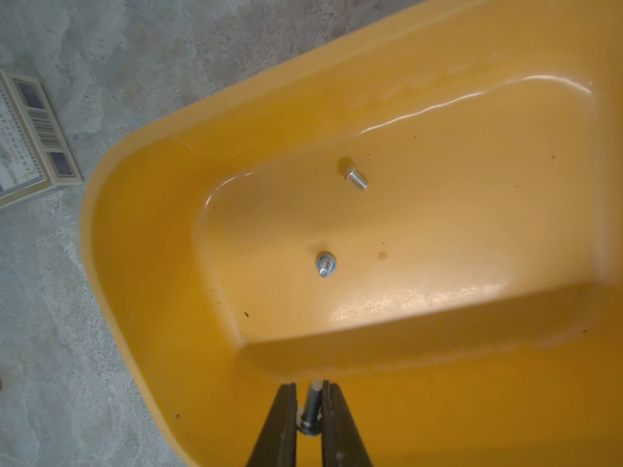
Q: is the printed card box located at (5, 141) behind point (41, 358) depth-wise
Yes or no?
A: No
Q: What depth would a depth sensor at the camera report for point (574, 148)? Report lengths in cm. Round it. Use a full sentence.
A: Along the camera's viewing axis, point (574, 148) is 12cm out.
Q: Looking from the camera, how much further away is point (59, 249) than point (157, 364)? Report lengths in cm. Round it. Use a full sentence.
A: The depth offset of point (59, 249) relative to point (157, 364) is 6cm.
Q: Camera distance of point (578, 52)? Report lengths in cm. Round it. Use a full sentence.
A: The estimated depth of point (578, 52) from the camera is 11cm.
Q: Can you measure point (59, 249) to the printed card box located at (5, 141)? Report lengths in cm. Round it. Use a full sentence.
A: distance from point (59, 249) to the printed card box located at (5, 141) is roughly 7cm
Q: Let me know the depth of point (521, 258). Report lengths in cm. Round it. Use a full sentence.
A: The z-distance from the camera to point (521, 258) is 14cm.
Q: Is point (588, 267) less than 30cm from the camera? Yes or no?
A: Yes
